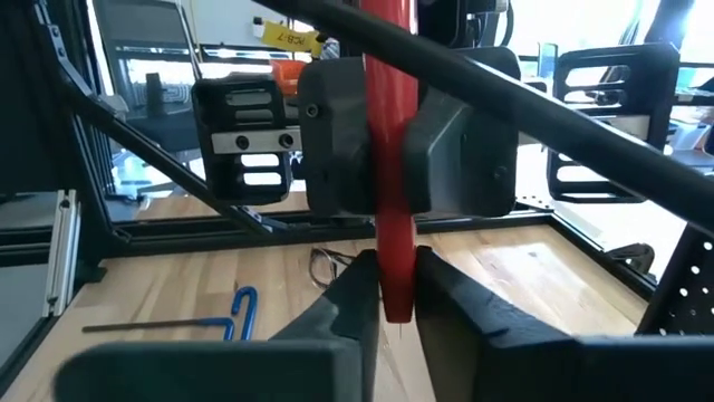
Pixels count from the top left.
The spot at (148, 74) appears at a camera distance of 209.8 cm.
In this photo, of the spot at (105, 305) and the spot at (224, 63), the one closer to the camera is the spot at (105, 305).
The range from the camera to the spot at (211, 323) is 40.6 cm.
